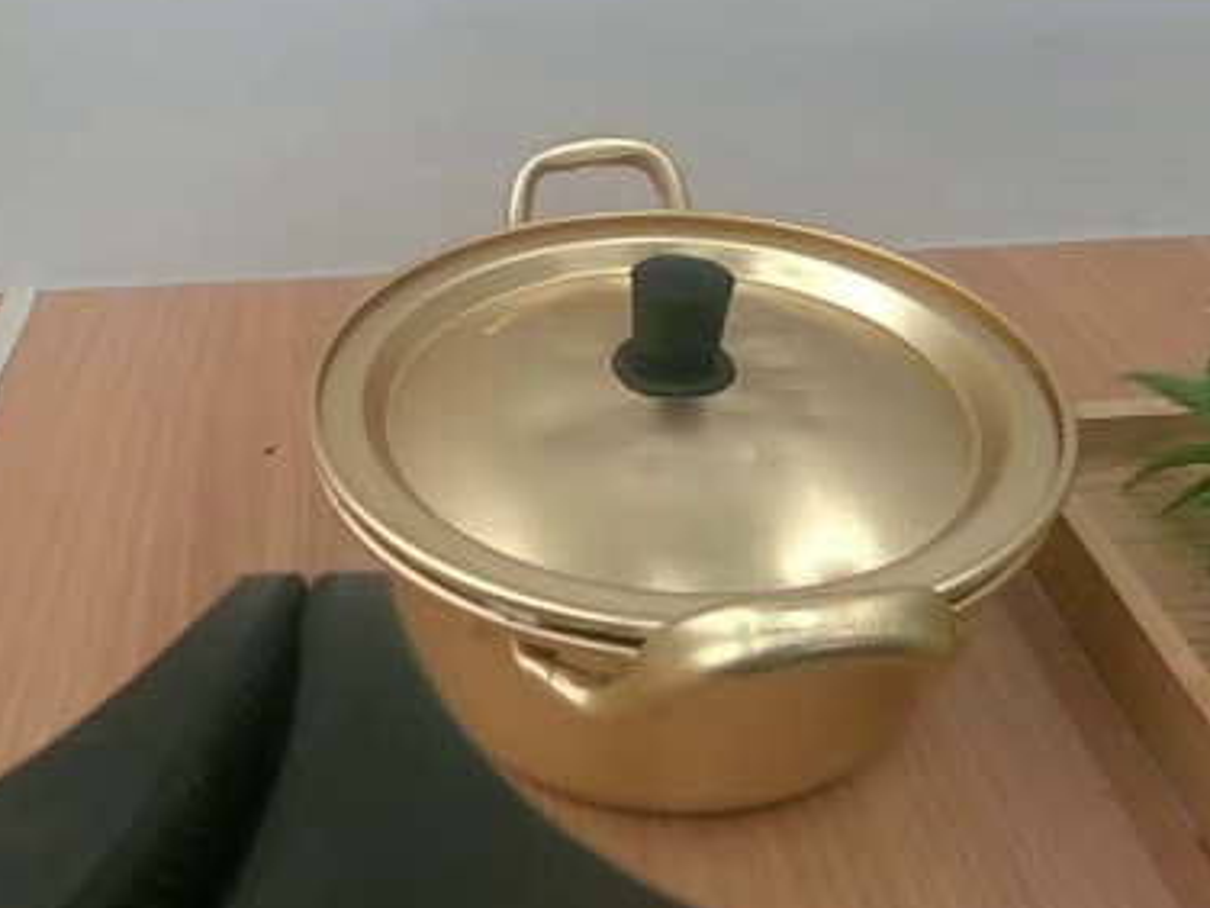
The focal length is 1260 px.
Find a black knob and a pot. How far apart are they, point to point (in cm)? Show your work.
Black knob: pixel (674, 320), depth ≈ 27.4 cm
Pot: pixel (696, 526), depth ≈ 24.9 cm
Difference in the image plane ≈ 4.2 cm
Depth difference = 27.4 − 24.9 = 2.5 cm
Total distance = √(difference in the image plane² + depth difference²) = √(4.2² + 2.5²) = 4.9 cm
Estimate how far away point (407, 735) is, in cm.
8.9
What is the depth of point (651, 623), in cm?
22.3
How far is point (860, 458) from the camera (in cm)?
26.3
